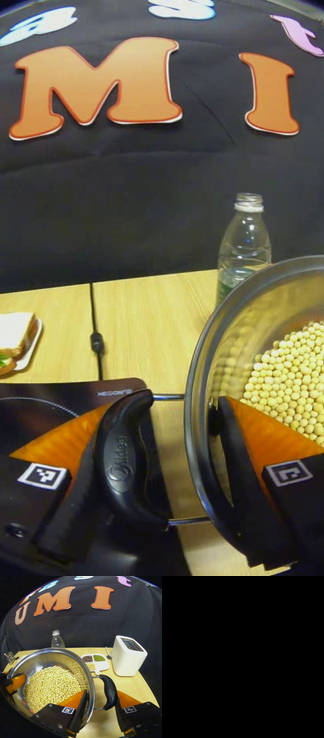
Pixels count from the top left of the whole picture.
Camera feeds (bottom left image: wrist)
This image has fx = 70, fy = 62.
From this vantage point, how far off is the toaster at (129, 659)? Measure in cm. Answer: 22.0 centimeters
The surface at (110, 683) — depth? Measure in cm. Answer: 10.5 centimeters
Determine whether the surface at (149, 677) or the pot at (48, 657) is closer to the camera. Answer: The pot at (48, 657)
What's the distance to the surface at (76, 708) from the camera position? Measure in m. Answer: 0.070 meters
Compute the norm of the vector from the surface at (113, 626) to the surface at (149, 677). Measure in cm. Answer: 64.9 centimeters
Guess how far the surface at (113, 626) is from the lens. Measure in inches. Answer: 19.4 inches
